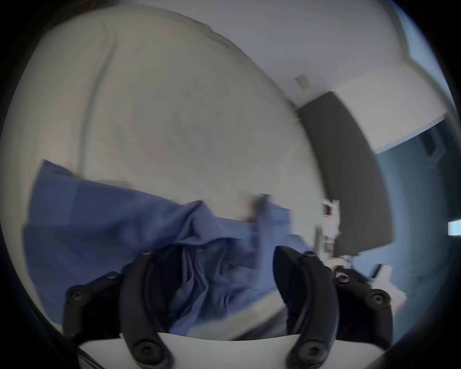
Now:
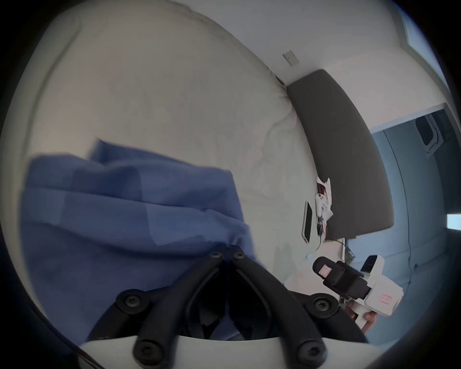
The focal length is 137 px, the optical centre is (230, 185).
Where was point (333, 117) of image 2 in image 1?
[342, 140]
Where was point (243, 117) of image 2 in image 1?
[274, 153]
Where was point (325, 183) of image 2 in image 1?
[333, 204]
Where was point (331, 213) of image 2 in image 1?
[339, 232]
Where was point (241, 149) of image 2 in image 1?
[275, 184]
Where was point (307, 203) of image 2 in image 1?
[316, 225]
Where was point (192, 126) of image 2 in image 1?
[245, 167]
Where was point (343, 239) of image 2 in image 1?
[347, 256]
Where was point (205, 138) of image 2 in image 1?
[253, 177]
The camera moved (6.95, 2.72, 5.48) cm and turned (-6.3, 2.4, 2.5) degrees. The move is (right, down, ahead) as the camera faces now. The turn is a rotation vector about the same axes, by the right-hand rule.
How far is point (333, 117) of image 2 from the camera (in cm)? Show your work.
Same point in image 1: (342, 140)
Lens distortion: too large to triangulate
Estimated depth ≈ 76.8 cm
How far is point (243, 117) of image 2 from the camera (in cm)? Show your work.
Same point in image 1: (274, 153)
Lens distortion: too large to triangulate
Estimated depth ≈ 29.4 cm
